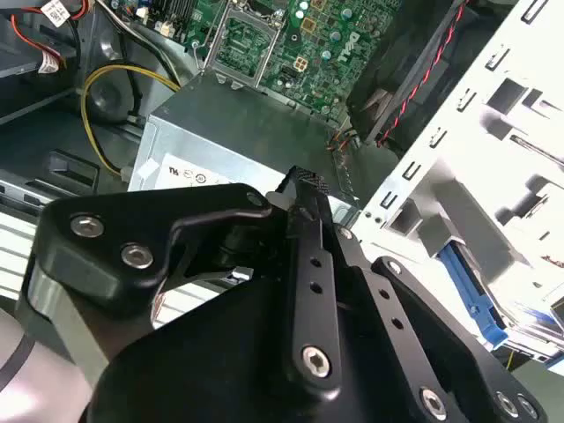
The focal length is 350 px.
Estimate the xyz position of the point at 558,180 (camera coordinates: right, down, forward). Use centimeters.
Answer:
(29.9, -3.1, 37.2)

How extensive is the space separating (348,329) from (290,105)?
0.284 m

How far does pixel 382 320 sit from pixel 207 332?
0.042 metres

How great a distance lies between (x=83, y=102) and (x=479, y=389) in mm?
324

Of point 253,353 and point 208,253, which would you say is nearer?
point 253,353

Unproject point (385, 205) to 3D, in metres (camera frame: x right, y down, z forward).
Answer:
(0.063, -0.002, 0.210)

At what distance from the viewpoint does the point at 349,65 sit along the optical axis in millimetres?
314

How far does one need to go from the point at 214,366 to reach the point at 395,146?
17.0 cm

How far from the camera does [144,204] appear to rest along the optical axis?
90mm

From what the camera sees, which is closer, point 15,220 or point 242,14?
point 15,220

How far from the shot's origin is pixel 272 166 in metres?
0.221

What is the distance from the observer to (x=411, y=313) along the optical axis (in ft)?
0.351

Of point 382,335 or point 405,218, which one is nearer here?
point 382,335

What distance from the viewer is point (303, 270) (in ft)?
0.297

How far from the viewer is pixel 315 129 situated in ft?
1.074

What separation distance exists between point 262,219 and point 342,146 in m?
0.211

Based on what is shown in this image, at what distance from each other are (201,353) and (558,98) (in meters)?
0.384

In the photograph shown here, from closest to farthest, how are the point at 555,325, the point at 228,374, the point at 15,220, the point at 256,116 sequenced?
the point at 228,374
the point at 15,220
the point at 256,116
the point at 555,325

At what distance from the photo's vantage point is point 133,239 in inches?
3.05

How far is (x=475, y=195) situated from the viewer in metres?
0.388

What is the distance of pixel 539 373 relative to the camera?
1677 mm

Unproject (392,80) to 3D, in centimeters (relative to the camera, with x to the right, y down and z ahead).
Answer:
(6.6, -7.6, 20.6)

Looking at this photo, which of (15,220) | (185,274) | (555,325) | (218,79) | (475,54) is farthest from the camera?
(555,325)
